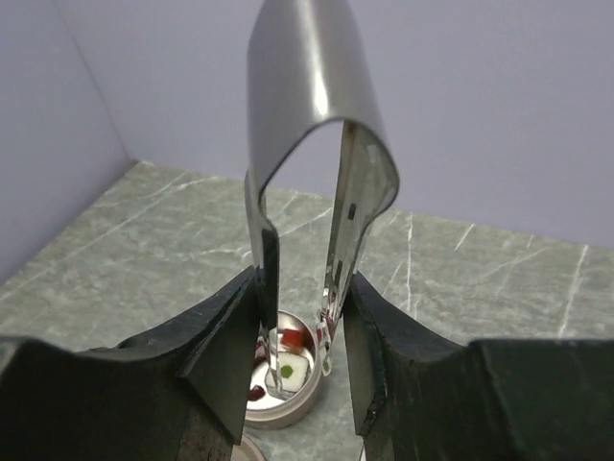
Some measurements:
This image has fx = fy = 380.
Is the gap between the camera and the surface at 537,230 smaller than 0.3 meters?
no
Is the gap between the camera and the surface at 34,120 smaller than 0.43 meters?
no
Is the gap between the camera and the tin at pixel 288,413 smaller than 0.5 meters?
yes
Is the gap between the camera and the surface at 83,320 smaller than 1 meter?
yes
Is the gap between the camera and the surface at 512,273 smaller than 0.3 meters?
no
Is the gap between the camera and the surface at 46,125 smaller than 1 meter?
yes
